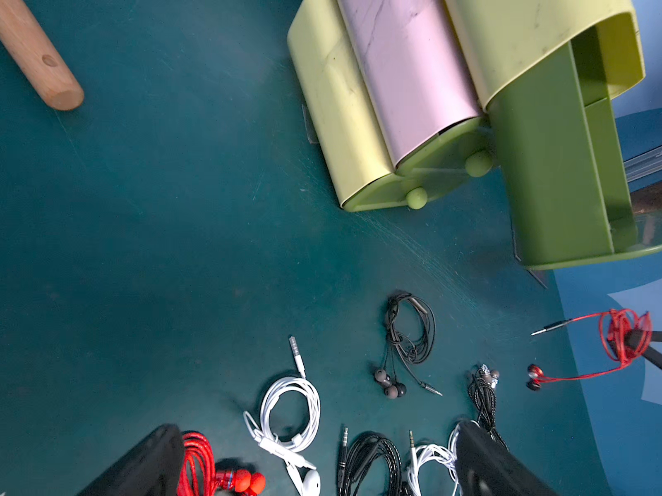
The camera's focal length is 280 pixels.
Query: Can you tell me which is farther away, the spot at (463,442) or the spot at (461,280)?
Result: spot at (461,280)
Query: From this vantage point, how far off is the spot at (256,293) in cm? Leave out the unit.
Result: 22
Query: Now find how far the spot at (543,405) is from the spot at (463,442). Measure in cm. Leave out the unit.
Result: 53
